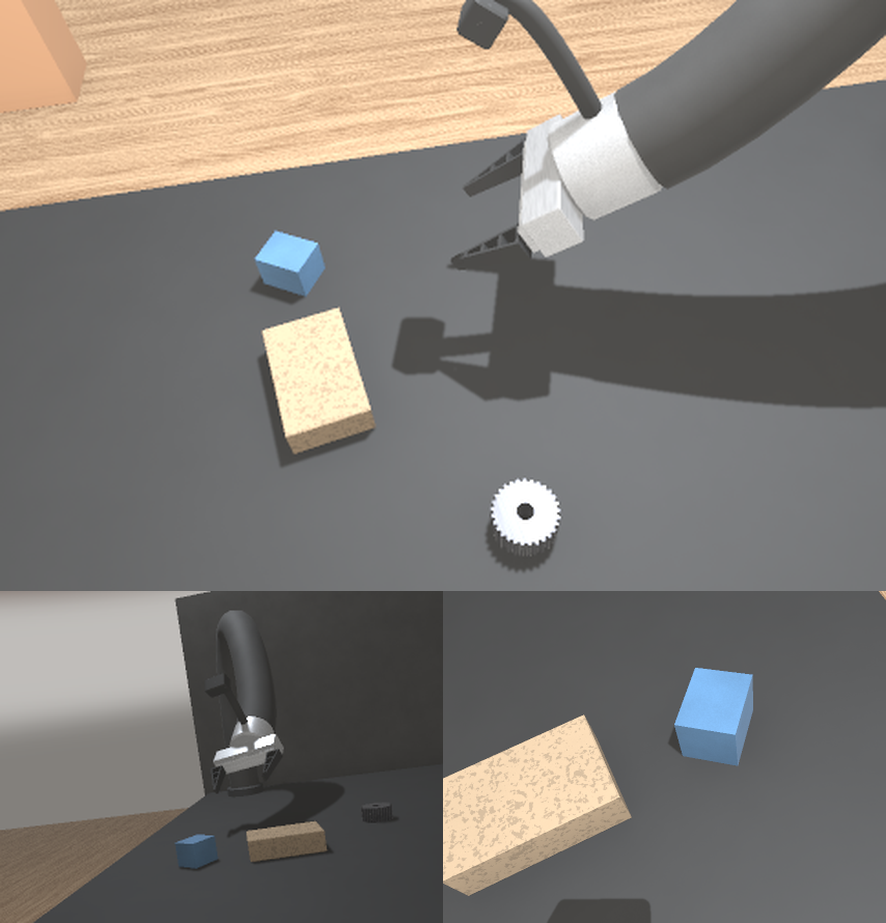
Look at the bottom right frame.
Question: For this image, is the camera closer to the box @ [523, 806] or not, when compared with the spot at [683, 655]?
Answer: Yes.

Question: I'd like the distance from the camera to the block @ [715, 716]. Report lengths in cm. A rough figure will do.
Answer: 24 cm.

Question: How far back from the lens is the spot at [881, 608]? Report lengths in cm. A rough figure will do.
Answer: 30 cm.

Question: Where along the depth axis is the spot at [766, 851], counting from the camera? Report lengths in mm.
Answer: 227 mm.

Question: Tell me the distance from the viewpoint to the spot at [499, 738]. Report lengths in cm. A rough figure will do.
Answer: 30 cm.

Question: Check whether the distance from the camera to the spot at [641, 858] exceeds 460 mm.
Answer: No.

